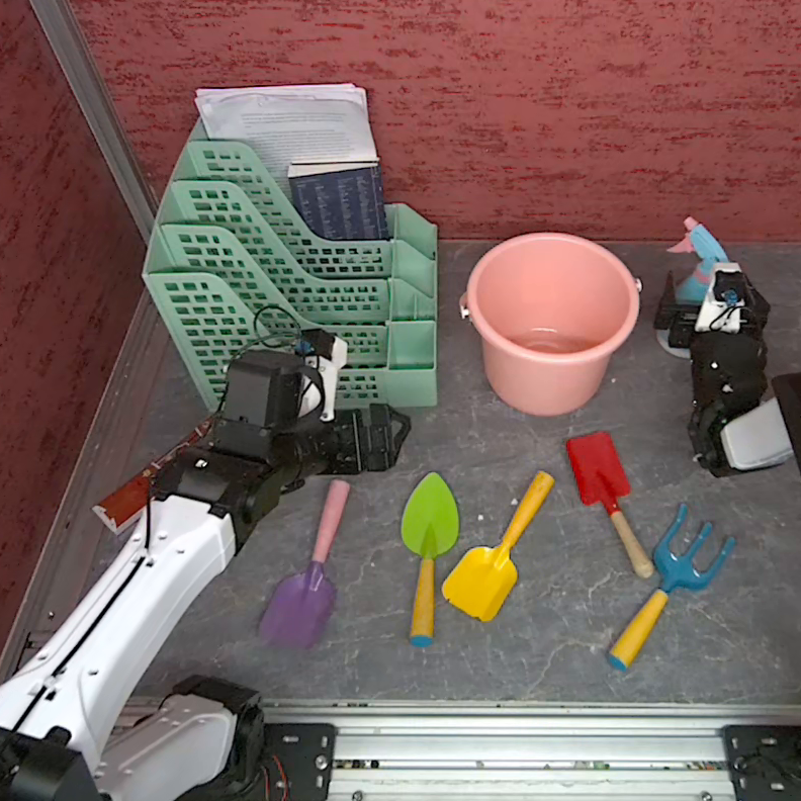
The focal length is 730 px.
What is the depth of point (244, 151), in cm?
98.0
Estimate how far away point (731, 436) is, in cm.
81.1
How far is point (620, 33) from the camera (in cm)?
96.8
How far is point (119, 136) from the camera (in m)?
1.081
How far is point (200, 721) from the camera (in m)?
0.617
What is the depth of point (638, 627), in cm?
83.3
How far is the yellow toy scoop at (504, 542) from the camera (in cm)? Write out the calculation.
Actual span ≈ 19.5 cm
Endpoints: (462, 611), (546, 472)
Span in pixels = √((546 − 462)² + (611 − 472)²) = 162 px
Depth = focal length × actual span ÷ span in pixels = 730 × 19.5 ÷ 162 = 87.9 cm
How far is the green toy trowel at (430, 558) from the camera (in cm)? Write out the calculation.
Actual span ≈ 21.1 cm
Endpoints: (430, 471), (430, 646)
Span in pixels = 646 − 471 = 175 px
Depth = focal length × actual span ÷ span in pixels = 730 × 21.1 ÷ 175 = 88.0 cm
